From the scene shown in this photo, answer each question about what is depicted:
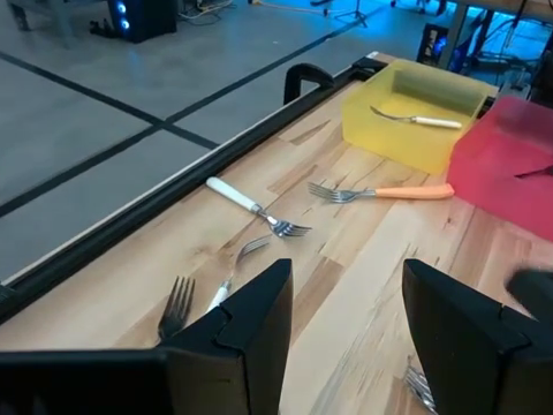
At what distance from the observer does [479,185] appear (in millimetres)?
466

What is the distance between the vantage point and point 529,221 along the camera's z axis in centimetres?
44.3

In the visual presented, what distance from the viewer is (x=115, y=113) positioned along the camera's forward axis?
89.70 inches

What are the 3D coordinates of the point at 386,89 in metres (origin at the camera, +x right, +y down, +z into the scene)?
(0.212, -0.227, 0.700)

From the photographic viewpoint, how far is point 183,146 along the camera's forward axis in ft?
6.66

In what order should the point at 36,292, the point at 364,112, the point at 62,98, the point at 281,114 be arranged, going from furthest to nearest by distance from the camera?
the point at 62,98 > the point at 281,114 > the point at 364,112 > the point at 36,292

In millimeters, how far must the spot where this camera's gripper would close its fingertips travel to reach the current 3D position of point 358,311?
277

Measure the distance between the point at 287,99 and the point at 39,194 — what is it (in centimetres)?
145.5

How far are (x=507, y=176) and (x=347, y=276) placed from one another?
24.1 centimetres

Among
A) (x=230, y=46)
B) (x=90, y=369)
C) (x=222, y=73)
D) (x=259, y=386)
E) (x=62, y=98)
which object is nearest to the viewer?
(x=90, y=369)

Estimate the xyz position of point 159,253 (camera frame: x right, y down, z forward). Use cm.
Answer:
(-12.6, 5.0, 42.0)

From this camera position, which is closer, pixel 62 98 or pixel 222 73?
pixel 62 98

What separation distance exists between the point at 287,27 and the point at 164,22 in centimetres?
110.4

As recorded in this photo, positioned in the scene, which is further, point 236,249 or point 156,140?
point 156,140

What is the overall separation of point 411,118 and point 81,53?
9.721 feet

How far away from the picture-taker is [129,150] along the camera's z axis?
200.2 cm

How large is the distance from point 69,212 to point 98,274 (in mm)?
1434

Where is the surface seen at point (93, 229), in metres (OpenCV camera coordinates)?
(-0.198, 0.025, 0.427)

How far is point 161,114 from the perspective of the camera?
2.28m

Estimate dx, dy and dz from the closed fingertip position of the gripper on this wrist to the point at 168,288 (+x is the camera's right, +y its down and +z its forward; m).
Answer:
(-0.128, 0.062, 0.278)

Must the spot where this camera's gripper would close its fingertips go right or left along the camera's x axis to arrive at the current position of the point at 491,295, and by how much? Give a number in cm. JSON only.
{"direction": "right", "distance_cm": 21.0}

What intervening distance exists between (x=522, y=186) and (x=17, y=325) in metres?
0.55

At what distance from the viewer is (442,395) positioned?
7.7cm

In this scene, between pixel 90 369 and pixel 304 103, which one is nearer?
pixel 90 369

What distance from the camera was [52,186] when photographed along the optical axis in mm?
1783

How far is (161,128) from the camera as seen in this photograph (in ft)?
7.09

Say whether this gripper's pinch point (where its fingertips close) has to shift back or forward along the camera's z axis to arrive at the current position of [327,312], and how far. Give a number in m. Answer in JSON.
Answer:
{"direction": "forward", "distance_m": 0.256}
